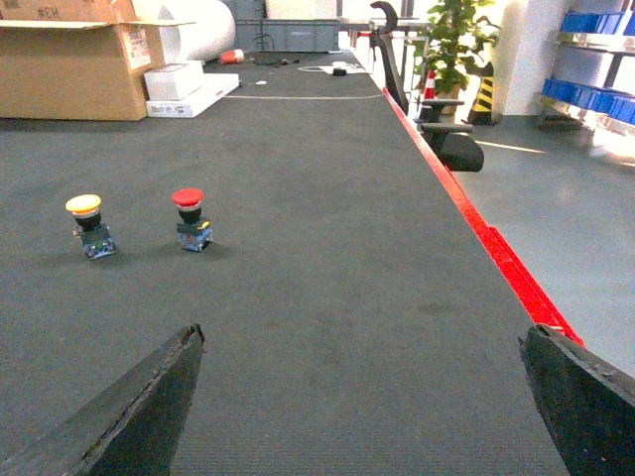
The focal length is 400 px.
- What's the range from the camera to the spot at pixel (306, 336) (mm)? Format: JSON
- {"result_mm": 403}
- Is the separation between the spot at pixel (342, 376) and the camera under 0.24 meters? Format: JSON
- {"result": false}
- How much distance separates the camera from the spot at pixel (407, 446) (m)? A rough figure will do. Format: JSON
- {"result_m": 0.31}
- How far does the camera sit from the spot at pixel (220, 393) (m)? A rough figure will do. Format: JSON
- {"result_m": 0.35}
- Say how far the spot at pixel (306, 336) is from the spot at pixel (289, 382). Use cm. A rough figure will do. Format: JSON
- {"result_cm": 6}
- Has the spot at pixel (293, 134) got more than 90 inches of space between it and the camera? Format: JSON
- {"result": false}
